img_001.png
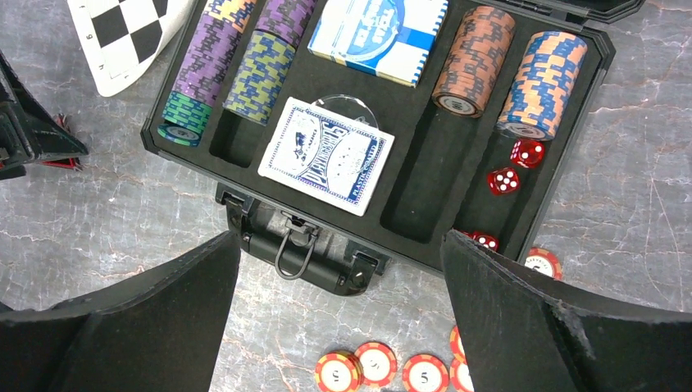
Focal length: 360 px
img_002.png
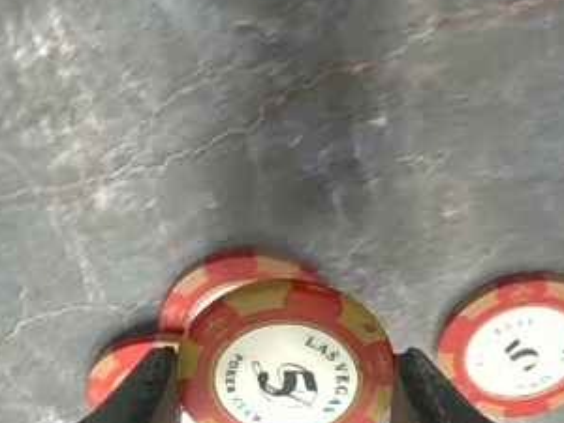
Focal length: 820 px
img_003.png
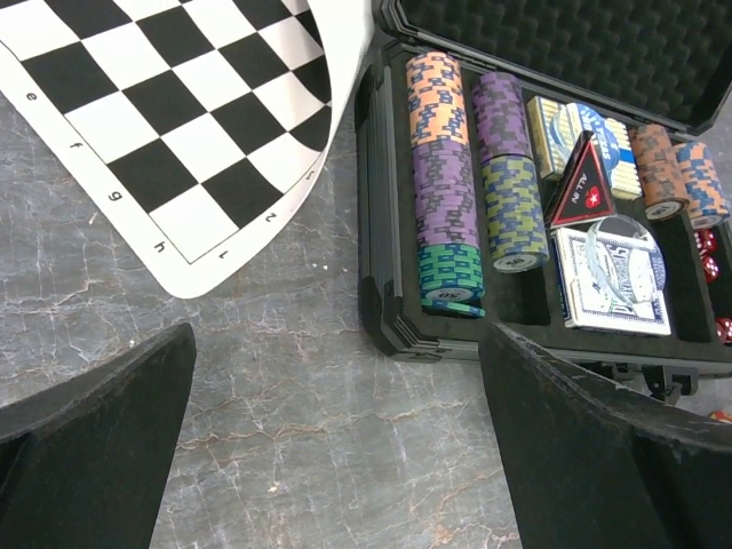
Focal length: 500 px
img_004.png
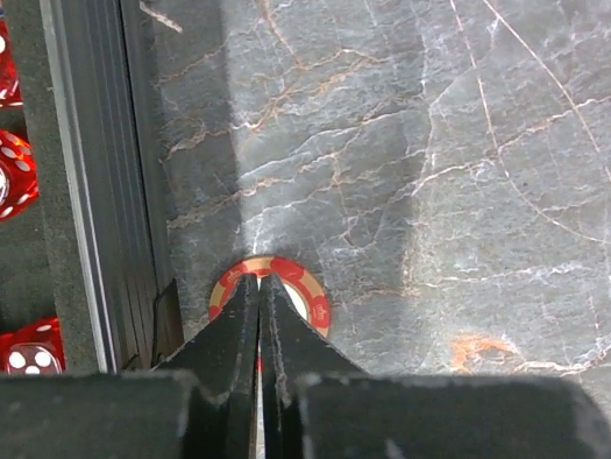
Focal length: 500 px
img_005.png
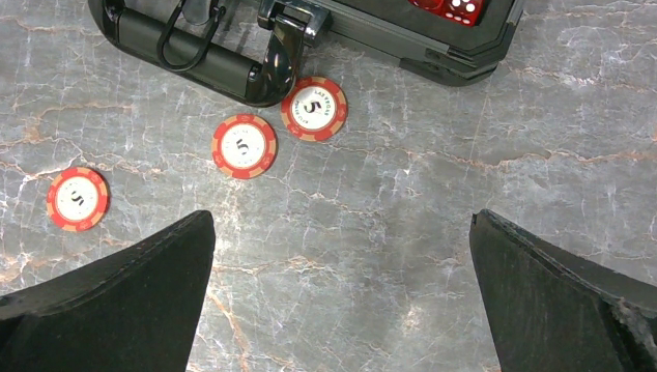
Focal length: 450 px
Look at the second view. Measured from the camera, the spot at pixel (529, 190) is 16 cm away.
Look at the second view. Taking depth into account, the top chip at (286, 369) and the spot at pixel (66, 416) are 8 cm apart.
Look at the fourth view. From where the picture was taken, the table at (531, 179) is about 15 cm away.
